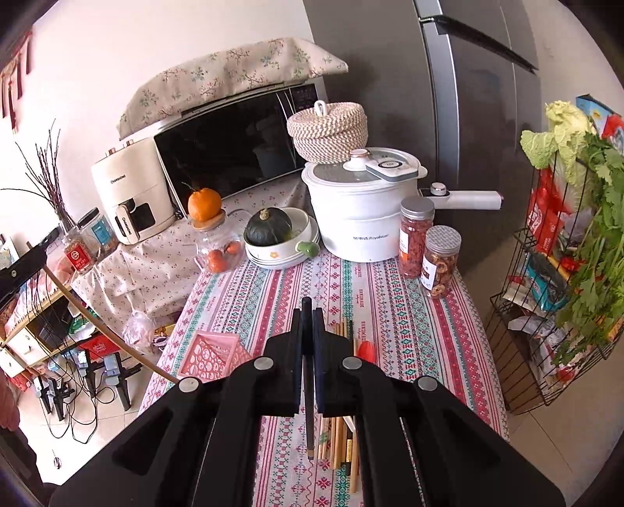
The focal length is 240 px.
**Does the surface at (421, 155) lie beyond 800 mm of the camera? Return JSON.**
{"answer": false}

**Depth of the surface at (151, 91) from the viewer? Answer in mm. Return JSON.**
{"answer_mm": 362}

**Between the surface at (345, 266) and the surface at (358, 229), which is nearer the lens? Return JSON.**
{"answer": "surface at (358, 229)"}

